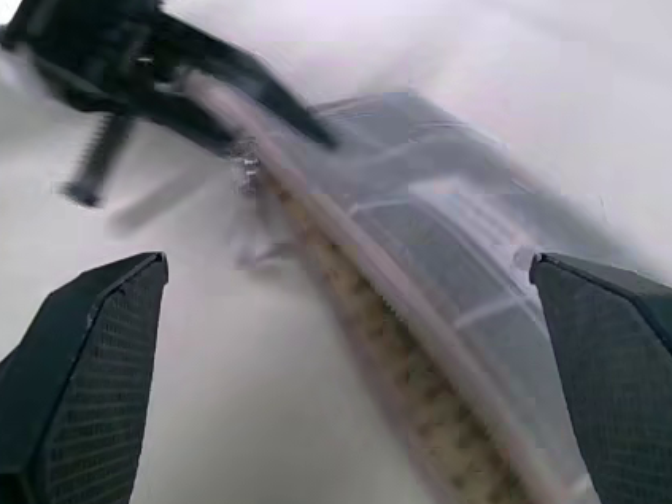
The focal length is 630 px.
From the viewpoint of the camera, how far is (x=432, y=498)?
7.26 inches

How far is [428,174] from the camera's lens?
0.24 metres

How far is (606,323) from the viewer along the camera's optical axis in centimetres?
8.3

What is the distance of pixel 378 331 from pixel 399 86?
141 mm

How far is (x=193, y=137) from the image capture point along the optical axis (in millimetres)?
220

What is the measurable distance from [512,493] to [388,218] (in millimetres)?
91

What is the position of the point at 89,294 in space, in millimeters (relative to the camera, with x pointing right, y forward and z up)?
(-31, 77, -5)

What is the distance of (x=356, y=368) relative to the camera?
0.683ft

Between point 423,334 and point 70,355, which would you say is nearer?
point 70,355

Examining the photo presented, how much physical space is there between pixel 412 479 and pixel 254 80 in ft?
0.45

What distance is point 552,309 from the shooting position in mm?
101

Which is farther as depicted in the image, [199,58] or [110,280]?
[199,58]

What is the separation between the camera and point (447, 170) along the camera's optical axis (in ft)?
0.78

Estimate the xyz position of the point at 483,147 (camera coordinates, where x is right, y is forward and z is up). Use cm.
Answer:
(6.1, 26.3, 4.4)

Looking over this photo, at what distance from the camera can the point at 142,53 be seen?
19.2 centimetres

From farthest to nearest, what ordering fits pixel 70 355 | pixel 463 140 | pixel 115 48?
pixel 463 140, pixel 115 48, pixel 70 355

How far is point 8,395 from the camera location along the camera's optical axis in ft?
0.20

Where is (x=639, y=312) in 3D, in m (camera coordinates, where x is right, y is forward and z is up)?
(0.035, 0.075, -0.007)

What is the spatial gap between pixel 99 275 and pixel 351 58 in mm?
262

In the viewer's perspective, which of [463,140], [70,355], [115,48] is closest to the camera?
[70,355]

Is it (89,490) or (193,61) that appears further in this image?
(193,61)

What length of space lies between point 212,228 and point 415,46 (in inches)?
6.25

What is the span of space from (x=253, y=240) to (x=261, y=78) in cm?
6.1
